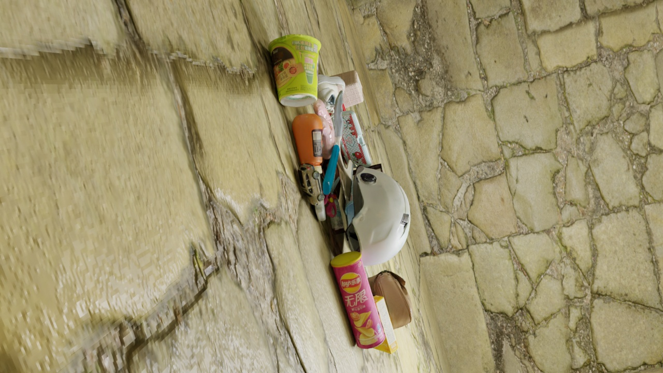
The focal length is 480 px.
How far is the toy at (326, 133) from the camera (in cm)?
114.4
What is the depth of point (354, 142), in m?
1.413
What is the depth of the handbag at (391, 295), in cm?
123.6
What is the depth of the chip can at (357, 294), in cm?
107.0
